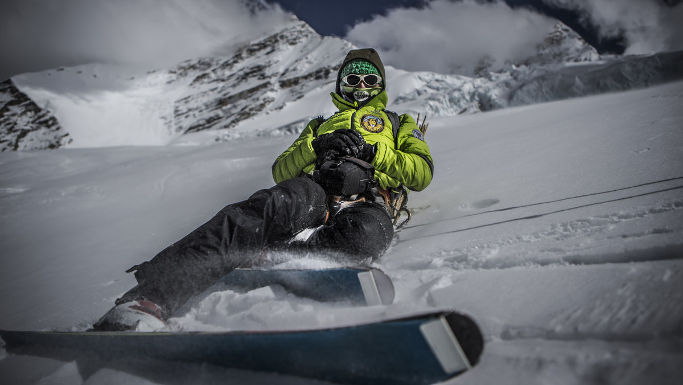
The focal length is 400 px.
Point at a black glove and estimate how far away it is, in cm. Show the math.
Pixel: (339, 142)
Opposite edges: (311, 144), (365, 140)
Span in pixels = √((365 - 311)² + (144 - 140)²) = 54 px
Real span ≈ 23.4 cm
Distance from the camera = focal length × real span / span in pixels = 400 × 23.4 / 54 = 173.3 cm
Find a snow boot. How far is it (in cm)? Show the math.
Pixel: (132, 317)
Opposite edges: (93, 324), (161, 313)
Span in pixels = √((161 - 93)² + (324 - 313)²) = 69 px
Real span ≈ 20.0 cm
Distance from the camera = focal length × real span / span in pixels = 400 × 20.0 / 69 = 115.9 cm
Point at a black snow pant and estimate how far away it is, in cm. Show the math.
Pixel: (257, 235)
Opposite edges: (118, 299), (382, 207)
Span in pixels = √((382 - 118)² + (299 - 207)²) = 280 px
Real span ≈ 99.0 cm
Distance from the camera = focal length × real span / span in pixels = 400 × 99.0 / 280 = 141.4 cm
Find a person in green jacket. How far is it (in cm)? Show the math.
Pixel: (300, 201)
Opposite edges: (101, 330), (412, 119)
Span in pixels = √((412 - 101)² + (330 - 119)²) = 376 px
Real span ≈ 146.3 cm
Distance from the camera = focal length × real span / span in pixels = 400 × 146.3 / 376 = 155.6 cm
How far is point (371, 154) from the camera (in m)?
1.735
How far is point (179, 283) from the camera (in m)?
1.225
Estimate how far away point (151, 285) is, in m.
1.205
